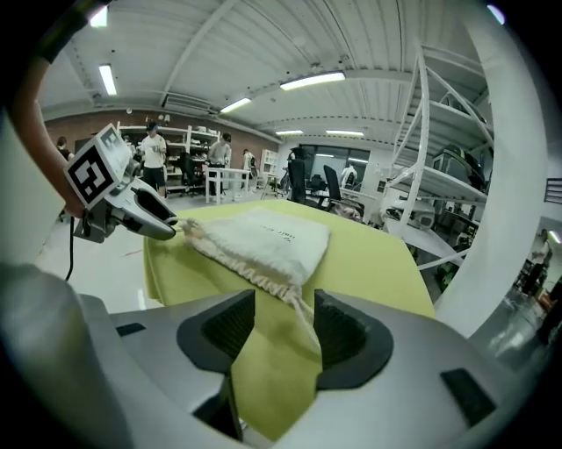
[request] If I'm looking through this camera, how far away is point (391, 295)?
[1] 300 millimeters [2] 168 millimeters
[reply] 2
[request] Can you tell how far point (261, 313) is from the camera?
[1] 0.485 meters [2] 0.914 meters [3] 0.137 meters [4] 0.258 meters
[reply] 3
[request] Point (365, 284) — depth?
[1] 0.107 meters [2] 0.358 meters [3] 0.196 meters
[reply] 3
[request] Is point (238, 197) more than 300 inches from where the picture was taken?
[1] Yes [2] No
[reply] 2
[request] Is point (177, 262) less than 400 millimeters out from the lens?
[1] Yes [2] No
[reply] 1
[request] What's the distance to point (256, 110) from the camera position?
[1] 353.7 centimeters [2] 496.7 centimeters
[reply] 1
